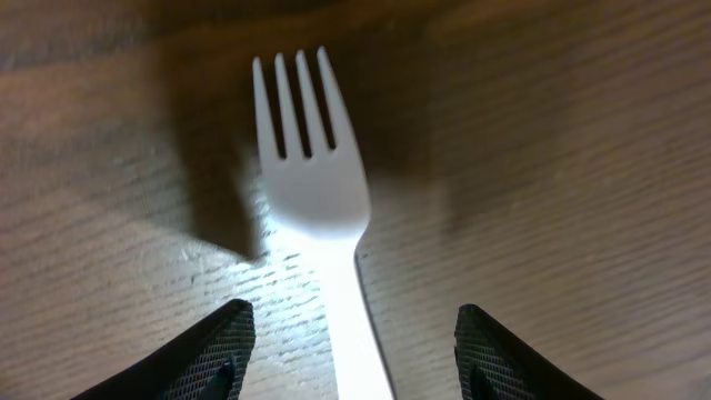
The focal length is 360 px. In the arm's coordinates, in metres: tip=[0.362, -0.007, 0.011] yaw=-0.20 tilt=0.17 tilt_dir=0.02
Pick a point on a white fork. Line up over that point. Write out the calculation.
White fork: pixel (314, 187)
Going straight down, the gripper lands at: (340, 279)
Error right in the image ≈ -0.008 m
Error up in the image ≈ 0.032 m
Image right, in the arm's axes = (cos(yaw), sin(yaw)) = (cos(-0.20), sin(-0.20)) = (0.980, -0.199)
Image up, in the arm's axes = (-sin(yaw), cos(yaw)) = (0.199, 0.980)
Move = error right × image right + error up × image up = -0.008 × (0.980, -0.199) + 0.032 × (0.199, 0.980) = (-0.001, 0.033) m
Target = tip + move = (0.362, -0.007) + (-0.001, 0.033) = (0.361, 0.026) m
Length of the move = √((-0.001)² + 0.033²) = 0.033 m
Lined up before moving (within 0.02 m)? 0.033 ≥ 0.02, so no
